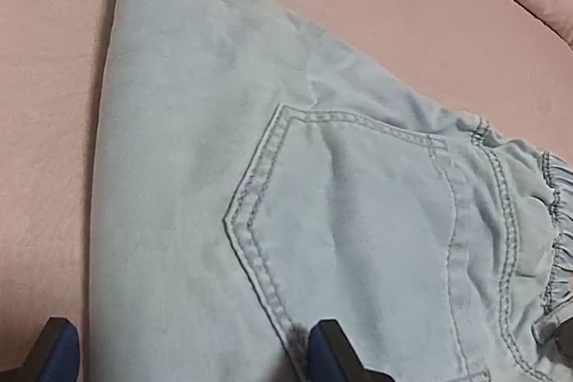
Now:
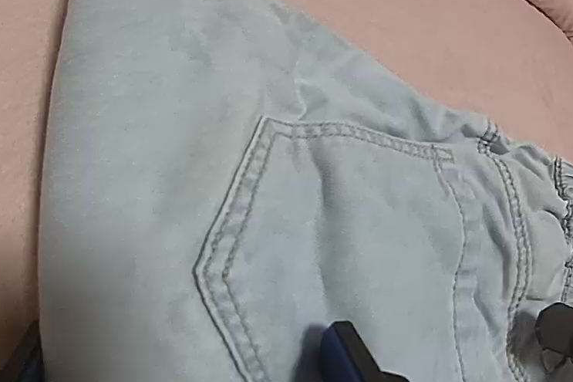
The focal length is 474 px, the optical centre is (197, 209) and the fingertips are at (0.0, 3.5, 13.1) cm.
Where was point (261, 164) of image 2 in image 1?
[279, 140]
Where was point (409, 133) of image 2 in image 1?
[407, 125]
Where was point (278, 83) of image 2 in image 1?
[292, 79]
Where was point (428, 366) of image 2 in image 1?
[424, 324]
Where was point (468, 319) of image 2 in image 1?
[461, 287]
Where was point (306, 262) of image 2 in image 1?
[319, 222]
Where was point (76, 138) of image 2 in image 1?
[126, 115]
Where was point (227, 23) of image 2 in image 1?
[248, 28]
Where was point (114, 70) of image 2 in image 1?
[156, 64]
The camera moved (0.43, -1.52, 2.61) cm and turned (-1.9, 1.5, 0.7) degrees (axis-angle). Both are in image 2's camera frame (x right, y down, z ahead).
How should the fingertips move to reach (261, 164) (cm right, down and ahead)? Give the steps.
Same point in image 1: (279, 140)
Lens distortion: small
With the camera's turn undone = (279, 140) rotated by (1.9, -1.5, -0.7) degrees = (266, 123)
Parallax in y = 123 - 164 = -41 px
Pixels from centre = 123 - 209 = -86 px
Depth = (focal length * move down - pixels from centre * move ahead) / parallax = (474 * (-1.52) - (-86) * 2.61) / (-41) = (-720.48 - (-224.46)) / (-41) = -496.02 / (-41) = 12.1 cm
Right of the camera = (x - centre x) * depth / focal length = (261 - 197) * 12.1 / 474 = 1.6 cm
Down from the camera = (y - centre y) * depth / focal length = (164 - 209) * 12.1 / 474 = -1.1 cm
From the fingertips = (right, down, depth) - fingertips = (1.6, -1.1, 12.1) - (0.0, 3.5, 13.1) = (1.6, -4.6, -1.0) cm
Would the fingertips close on that exact spot? no
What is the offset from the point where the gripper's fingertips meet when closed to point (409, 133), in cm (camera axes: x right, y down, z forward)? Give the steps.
Same point in image 1: (407, 125)
Lens distortion: large, but it has little effect on this depth
With the camera's turn undone = (407, 125) rotated by (1.9, -1.5, -0.7) degrees = (393, 107)
Parallax in y = 107 - 133 = -26 px
Pixels from centre = 107 - 209 = -102 px
Depth = (focal length * move down - pixels from centre * move ahead) / parallax = (474 * (-1.52) - (-102) * 2.61) / (-26) = (-720.48 - (-266.22)) / (-26) = -454.26 / (-26) = 17.5 cm
Right of the camera: about 8.6 cm
Down from the camera: about -3.0 cm
From the fingertips = (right, down, depth) - fingertips = (8.6, -3.0, 17.5) - (0.0, 3.5, 13.1) = (8.6, -6.5, 4.4) cm
Would the fingertips close on that exact spot? no
